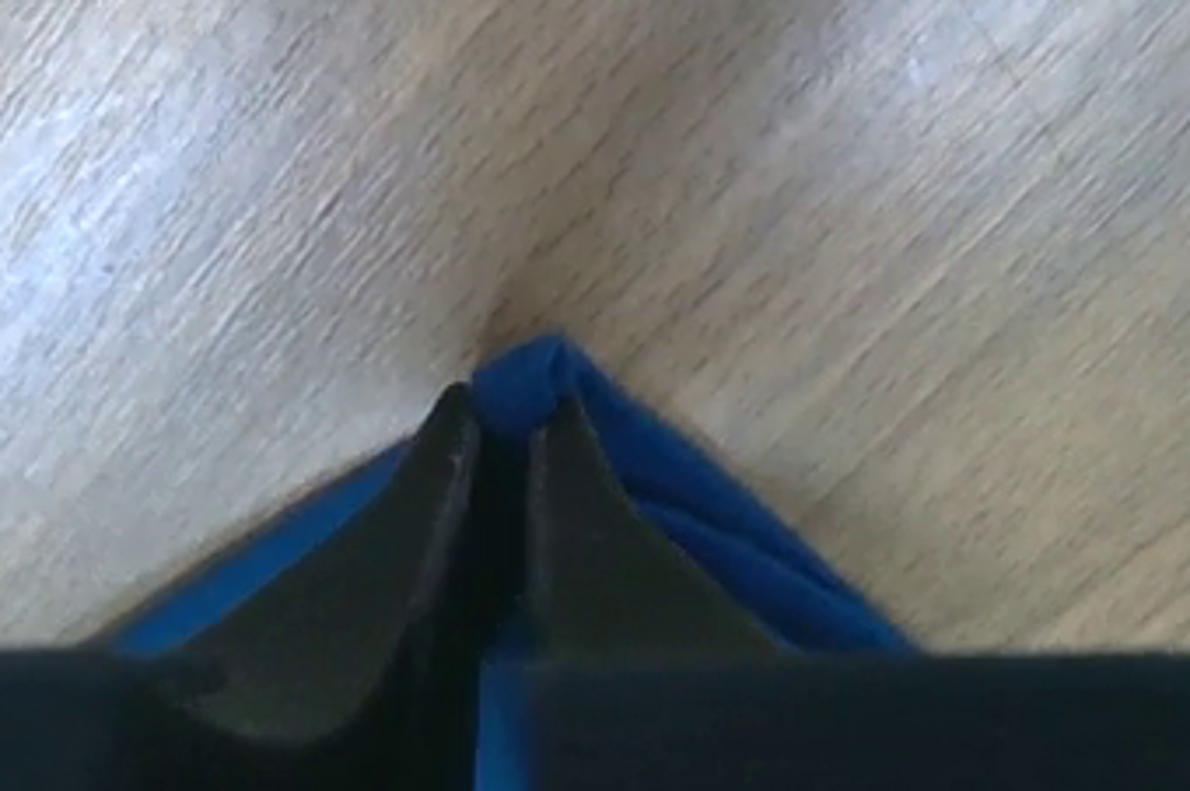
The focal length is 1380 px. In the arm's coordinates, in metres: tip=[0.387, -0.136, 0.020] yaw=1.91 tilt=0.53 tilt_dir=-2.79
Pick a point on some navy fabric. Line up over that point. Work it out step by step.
Navy fabric: at (708, 512)
Going straight down, the gripper lands at: (512, 396)
Gap right in the picture: about 0.022 m
Gap up in the picture: about -0.013 m
Picture right, in the arm's axes = (cos(yaw), sin(yaw)) = (cos(1.91), sin(1.91)) = (-0.333, 0.943)
Picture up, in the arm's axes = (-sin(yaw), cos(yaw)) = (-0.943, -0.333)
Move = gap right * picture right + gap up * picture up = 0.022 * (-0.333, 0.943) + (-0.013) * (-0.943, -0.333) = (0.005, 0.025) m
New position = tip + move = (0.387, -0.136) + (0.005, 0.025) = (0.392, -0.111) m
Distance to move = sqrt(0.005^2 + 0.025^2) = 0.025 m
Already lined up (within 0.02 m)? 0.025 >= 0.02, so no
